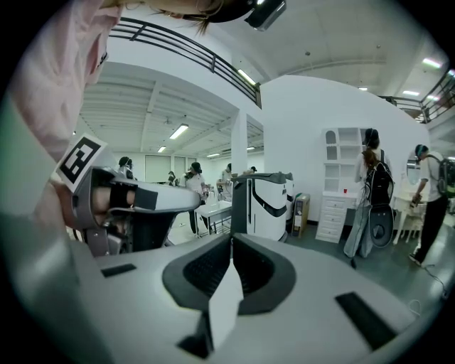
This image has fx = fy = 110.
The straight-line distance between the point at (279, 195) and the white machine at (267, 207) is 0.2 m.
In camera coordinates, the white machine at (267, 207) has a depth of 1.1 m.
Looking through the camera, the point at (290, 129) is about 2.0 m away.
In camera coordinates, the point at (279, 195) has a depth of 1.1 m.
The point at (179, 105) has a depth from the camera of 1.9 m.
